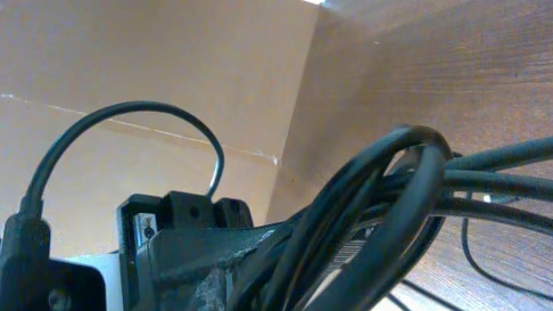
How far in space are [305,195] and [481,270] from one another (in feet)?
1.459

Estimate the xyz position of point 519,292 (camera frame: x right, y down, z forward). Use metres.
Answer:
(0.183, 0.103, 0.291)

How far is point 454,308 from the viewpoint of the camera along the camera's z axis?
13.46 inches

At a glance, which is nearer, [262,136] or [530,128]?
[530,128]

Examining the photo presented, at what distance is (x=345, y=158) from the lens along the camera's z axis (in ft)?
2.038

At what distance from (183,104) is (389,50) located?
51.5 centimetres

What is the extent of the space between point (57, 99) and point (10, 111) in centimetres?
10.7

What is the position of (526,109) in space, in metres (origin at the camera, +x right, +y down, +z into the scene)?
(0.208, -0.038, 0.321)

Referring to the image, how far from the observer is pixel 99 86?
84.3 centimetres

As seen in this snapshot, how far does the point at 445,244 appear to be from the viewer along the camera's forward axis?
1.219 ft

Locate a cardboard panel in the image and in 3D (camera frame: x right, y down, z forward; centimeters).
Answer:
[120, 52], at (-36.8, -24.1, 84.3)

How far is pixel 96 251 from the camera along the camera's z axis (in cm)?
88.3

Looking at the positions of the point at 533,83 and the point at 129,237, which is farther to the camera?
the point at 533,83

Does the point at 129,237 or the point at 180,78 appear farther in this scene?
the point at 180,78

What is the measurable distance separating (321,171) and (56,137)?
2.041 feet

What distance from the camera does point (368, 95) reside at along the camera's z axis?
1.940 ft

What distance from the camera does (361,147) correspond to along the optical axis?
0.578 meters

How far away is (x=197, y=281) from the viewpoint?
0.455 ft
